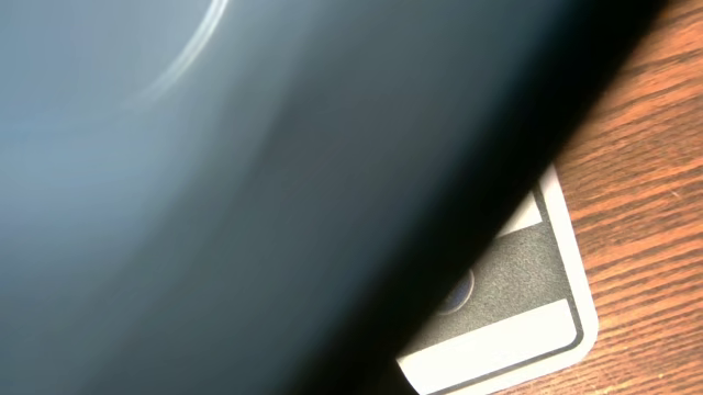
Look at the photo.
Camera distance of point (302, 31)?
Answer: Somewhere near 0.107 metres.
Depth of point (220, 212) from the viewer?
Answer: Point (220, 212) sits about 0.115 metres away.
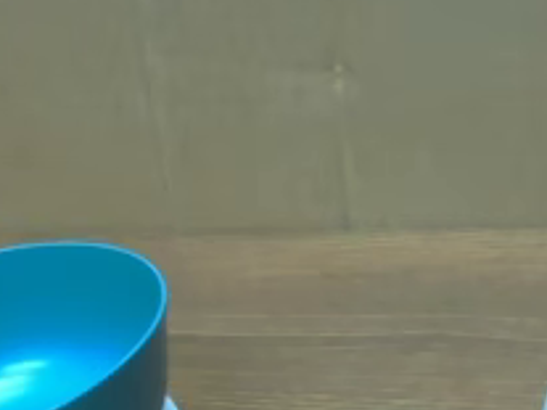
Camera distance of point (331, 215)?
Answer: Somewhere near 0.655 metres.
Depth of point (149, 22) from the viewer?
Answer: Point (149, 22) sits about 0.643 metres away.
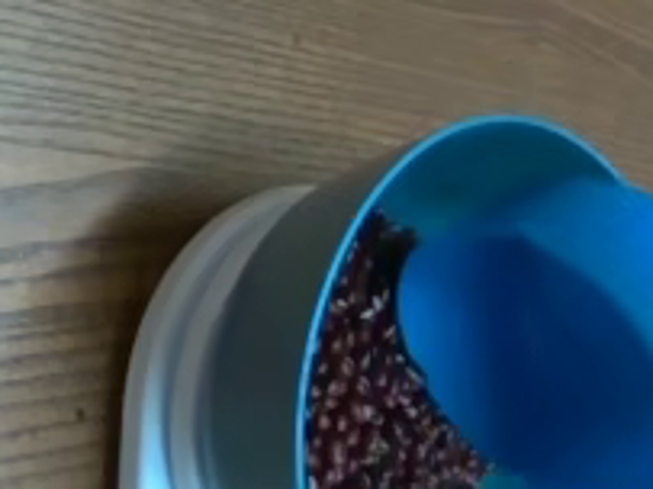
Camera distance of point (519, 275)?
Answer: Somewhere near 0.288 metres.
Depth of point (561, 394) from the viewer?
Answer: Point (561, 394) sits about 0.293 metres away.
